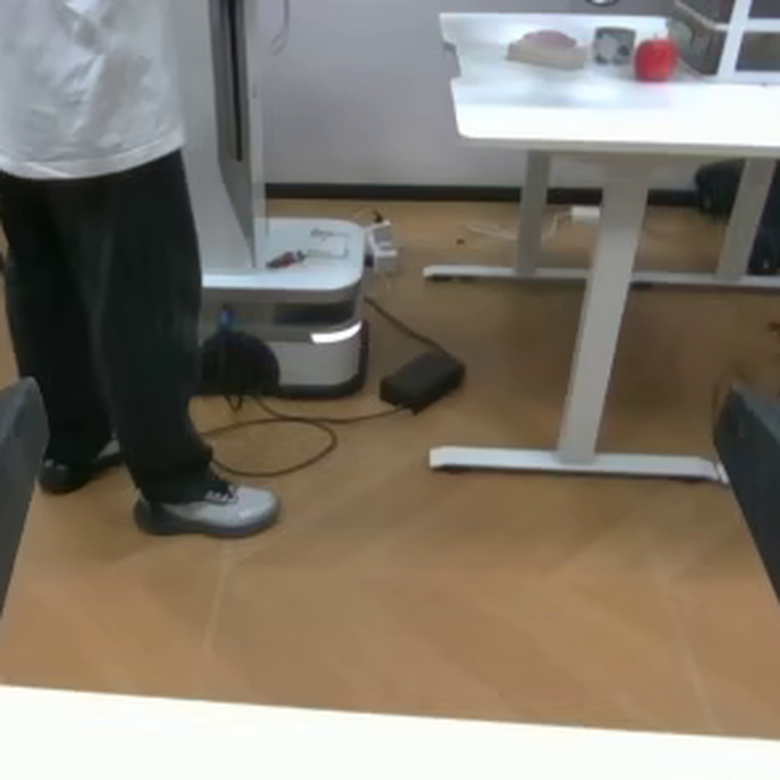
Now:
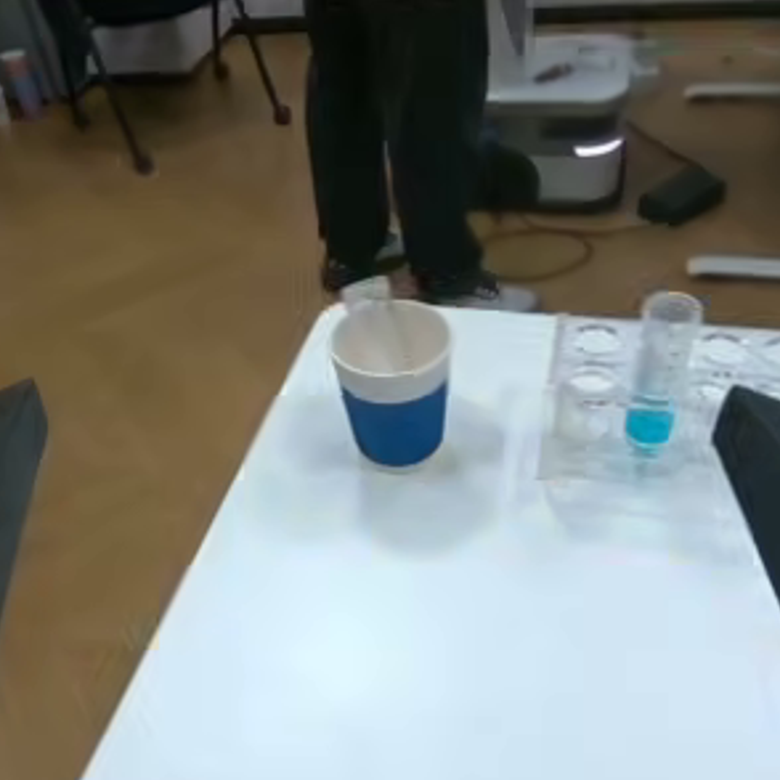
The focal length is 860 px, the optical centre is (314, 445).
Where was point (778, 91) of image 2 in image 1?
[506, 274]
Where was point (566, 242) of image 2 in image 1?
[309, 431]
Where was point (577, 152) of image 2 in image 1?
[314, 339]
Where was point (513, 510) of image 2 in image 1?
out of view
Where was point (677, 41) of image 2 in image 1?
[414, 221]
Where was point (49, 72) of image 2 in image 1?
out of view
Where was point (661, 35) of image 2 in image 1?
[398, 216]
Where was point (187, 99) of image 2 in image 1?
out of view
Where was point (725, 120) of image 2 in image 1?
[461, 301]
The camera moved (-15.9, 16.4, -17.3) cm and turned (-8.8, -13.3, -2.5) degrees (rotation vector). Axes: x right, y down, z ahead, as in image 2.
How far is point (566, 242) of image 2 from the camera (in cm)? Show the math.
Same point in image 1: (309, 431)
Lens distortion: small
Without the rotation = (309, 431) rotated by (8.8, 13.3, 2.5) degrees = (517, 299)
Parallax in y = 299 - 242 = 57 px
Pixels from centre = 299 - 445 = -146 px
Depth = (focal length * move down - pixels from centre * move ahead) / parallax = (860 * 16.4 - (-146) * (-17.3)) / 57 = (14104 - 2525.8) / 57 = 11578.2 / 57 = 203.1 cm
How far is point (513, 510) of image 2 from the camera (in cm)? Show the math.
Same point in image 1: out of view, so can't triangulate
Depth: about 53.2 cm
